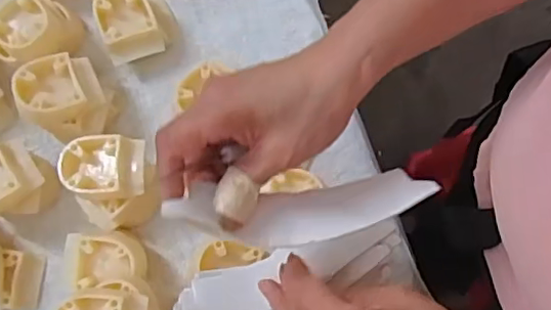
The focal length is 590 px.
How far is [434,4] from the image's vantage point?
0.303 m

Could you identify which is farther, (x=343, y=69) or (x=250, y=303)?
(x=250, y=303)

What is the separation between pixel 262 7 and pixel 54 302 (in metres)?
0.310

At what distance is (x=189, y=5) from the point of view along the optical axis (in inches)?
21.66

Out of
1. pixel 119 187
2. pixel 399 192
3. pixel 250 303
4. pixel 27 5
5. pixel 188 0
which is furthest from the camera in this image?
pixel 188 0

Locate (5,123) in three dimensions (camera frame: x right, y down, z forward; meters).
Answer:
(-0.231, -0.027, 0.525)

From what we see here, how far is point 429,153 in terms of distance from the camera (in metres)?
1.150

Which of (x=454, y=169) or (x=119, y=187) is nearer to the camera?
(x=119, y=187)

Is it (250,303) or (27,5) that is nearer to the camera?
(250,303)

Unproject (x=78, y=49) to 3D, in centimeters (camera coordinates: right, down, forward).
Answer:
(-16.8, -9.0, 52.4)

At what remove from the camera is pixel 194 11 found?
0.549 meters

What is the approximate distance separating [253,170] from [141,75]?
10.03 inches

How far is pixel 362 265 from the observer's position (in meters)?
0.401

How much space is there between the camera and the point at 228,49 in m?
0.533

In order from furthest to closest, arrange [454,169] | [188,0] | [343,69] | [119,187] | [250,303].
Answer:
[454,169], [188,0], [119,187], [250,303], [343,69]

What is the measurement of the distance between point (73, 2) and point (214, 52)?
14.0 centimetres

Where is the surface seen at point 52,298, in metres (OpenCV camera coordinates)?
(-0.184, 0.119, 0.497)

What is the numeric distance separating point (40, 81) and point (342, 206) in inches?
10.92

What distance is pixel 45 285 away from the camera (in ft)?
1.645

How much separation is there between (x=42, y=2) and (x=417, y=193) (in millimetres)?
365

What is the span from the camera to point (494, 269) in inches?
16.09

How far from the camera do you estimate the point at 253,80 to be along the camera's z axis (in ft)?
0.991

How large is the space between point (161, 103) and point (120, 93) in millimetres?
37
